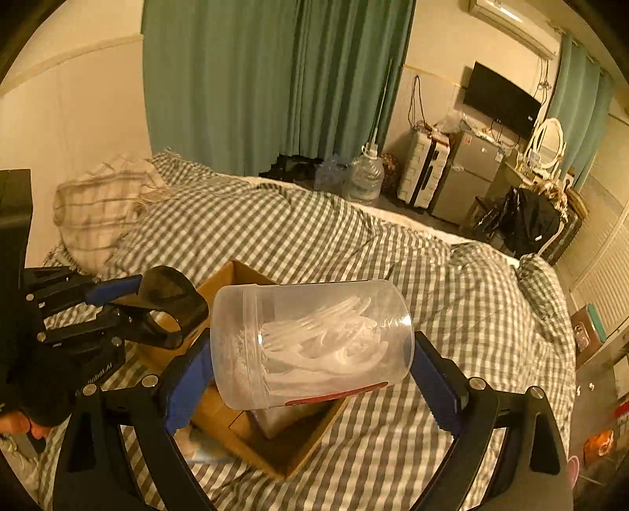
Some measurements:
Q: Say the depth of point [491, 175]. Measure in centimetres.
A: 144.3 centimetres
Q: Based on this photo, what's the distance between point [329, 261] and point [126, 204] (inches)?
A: 17.5 inches
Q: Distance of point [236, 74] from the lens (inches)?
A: 40.5 inches
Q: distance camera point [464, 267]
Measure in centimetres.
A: 38.8 centimetres
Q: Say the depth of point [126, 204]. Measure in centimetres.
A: 39.0 centimetres
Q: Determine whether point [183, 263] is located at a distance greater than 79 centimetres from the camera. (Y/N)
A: N
